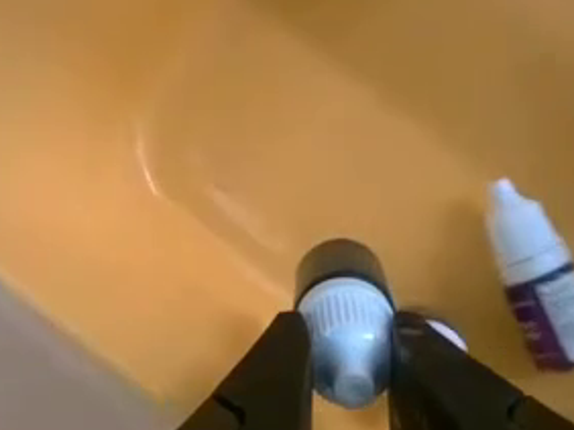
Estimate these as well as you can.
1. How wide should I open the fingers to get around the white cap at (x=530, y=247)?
about 1.4 centimetres
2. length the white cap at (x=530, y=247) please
about 2.4 centimetres
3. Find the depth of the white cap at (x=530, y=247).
about 15.6 centimetres
